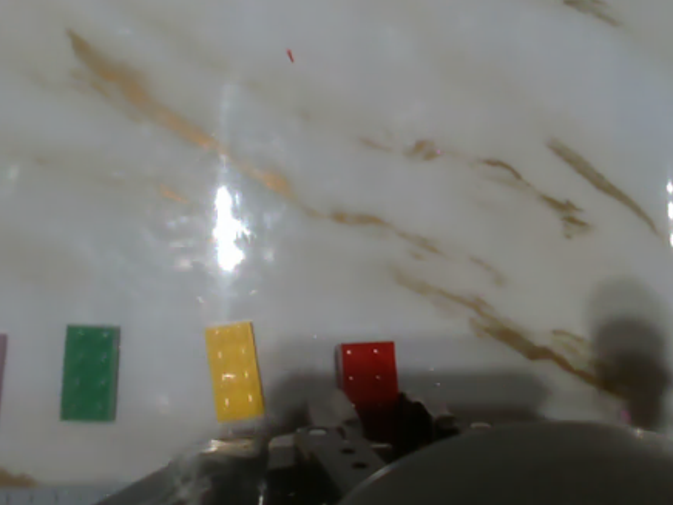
Operator: Getting the yellow brick seen at (236, 386) to the green block seen at (93, 340) means moving it which way on screen, right or left?
Robot: left
Operator: Based on the photo, is the yellow brick seen at (236, 386) too wide to grip with fingers that open to 0.04 metres?
Robot: no
